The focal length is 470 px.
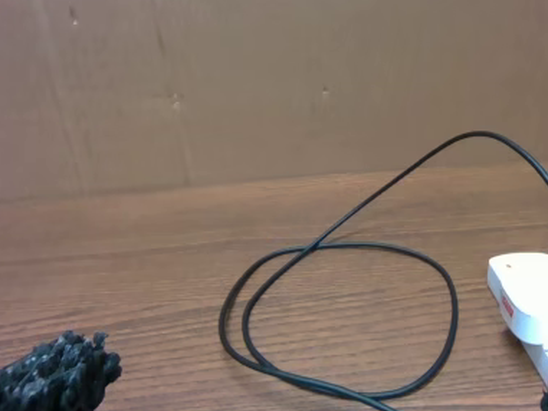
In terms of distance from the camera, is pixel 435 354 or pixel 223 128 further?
pixel 223 128

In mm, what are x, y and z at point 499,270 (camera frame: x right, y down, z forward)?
(176, 51, 347)

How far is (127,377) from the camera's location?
14.06 inches

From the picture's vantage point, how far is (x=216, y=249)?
49.9 centimetres

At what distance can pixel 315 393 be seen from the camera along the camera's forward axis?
1.039 feet

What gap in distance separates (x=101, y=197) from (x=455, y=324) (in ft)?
1.63

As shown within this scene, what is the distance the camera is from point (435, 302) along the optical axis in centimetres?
37.7

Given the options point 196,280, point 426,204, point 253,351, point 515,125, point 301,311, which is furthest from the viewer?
point 515,125

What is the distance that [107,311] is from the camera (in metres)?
0.43

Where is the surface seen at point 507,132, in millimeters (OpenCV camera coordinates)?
(312, -97, 590)

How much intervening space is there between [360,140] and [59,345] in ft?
1.83

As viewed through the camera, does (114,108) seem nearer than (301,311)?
No

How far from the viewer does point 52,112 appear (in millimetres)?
636

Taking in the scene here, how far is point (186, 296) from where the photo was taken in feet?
1.43

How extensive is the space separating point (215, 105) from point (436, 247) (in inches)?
13.14

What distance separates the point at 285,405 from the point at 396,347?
3.60 inches

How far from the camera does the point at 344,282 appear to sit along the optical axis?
41.9 cm

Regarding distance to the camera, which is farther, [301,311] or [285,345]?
[301,311]

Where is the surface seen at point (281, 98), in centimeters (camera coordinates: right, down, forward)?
(1.1, -13.8, 59.9)

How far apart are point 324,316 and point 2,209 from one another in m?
0.50

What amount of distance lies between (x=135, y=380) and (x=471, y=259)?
300mm

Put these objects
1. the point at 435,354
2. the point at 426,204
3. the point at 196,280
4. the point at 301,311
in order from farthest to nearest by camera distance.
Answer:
the point at 426,204, the point at 196,280, the point at 301,311, the point at 435,354

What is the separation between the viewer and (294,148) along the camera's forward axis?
62.7 cm
